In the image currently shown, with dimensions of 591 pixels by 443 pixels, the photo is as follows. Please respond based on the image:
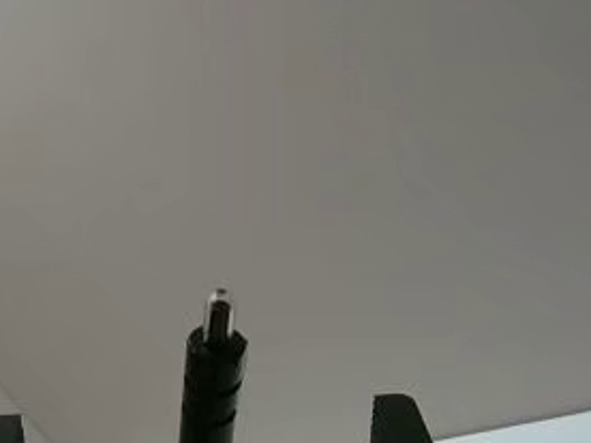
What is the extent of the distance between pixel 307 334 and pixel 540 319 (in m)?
0.167

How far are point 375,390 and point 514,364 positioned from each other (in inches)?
4.31

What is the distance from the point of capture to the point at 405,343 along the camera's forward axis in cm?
56.2

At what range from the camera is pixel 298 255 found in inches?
22.22

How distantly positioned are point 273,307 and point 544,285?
195 mm

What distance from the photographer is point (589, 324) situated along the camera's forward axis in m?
0.485

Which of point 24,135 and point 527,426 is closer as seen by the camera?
point 527,426

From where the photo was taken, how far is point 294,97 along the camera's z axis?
49.1cm

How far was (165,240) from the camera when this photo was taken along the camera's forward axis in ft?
2.024

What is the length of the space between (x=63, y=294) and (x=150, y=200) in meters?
0.183

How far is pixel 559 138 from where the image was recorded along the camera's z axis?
43.0cm

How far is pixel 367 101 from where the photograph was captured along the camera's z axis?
0.469m

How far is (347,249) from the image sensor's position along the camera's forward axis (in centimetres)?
54.0

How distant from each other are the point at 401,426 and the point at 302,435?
1.700ft

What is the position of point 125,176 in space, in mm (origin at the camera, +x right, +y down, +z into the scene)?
(-123, -32, 598)

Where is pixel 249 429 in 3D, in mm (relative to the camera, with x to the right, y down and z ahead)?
(-39, 171, 702)

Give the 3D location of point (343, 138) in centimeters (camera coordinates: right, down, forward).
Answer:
(2.6, -4.8, 49.2)

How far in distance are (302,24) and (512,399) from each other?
0.266m

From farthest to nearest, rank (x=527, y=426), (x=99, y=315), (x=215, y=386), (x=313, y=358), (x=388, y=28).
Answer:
(x=99, y=315), (x=313, y=358), (x=527, y=426), (x=388, y=28), (x=215, y=386)

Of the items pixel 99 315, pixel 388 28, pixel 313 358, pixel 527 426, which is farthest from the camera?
pixel 99 315

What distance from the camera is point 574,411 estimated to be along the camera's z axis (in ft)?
1.725

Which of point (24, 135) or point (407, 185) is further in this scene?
point (24, 135)

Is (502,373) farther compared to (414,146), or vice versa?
(502,373)
